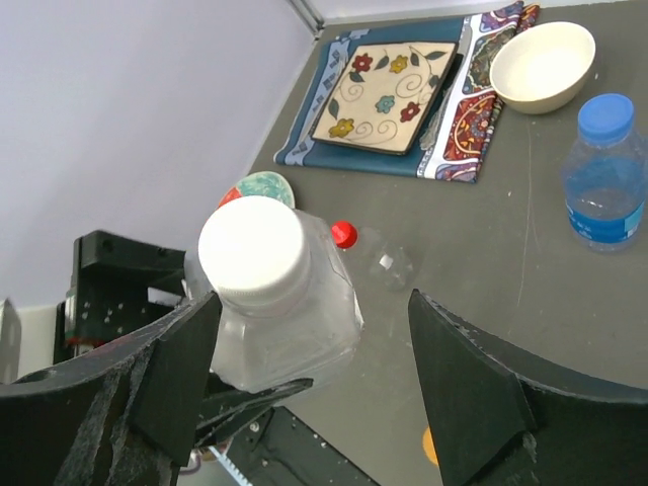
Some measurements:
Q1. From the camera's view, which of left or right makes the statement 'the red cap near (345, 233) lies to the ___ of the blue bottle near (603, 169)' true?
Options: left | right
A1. left

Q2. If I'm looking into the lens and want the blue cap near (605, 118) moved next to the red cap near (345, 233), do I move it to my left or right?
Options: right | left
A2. right

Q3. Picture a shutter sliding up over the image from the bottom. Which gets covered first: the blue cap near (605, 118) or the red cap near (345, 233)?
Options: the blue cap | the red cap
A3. the red cap

